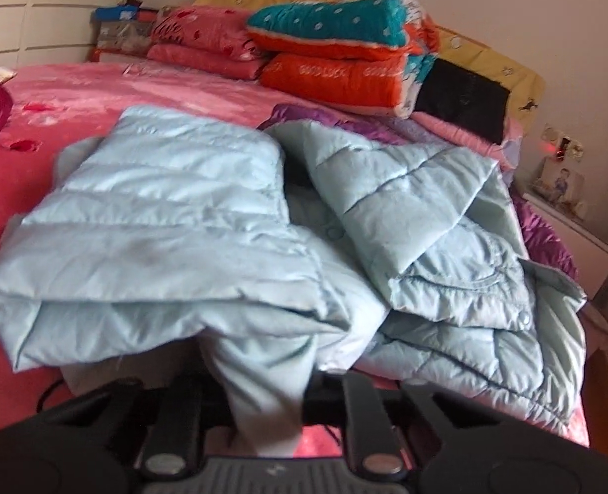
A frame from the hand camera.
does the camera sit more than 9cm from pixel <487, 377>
yes
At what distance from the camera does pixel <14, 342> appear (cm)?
~7.8cm
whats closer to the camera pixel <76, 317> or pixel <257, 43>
pixel <76, 317>
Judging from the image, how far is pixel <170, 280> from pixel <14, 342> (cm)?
~5.1cm
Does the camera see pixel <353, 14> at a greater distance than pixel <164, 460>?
yes
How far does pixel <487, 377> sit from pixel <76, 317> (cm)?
~22.0cm
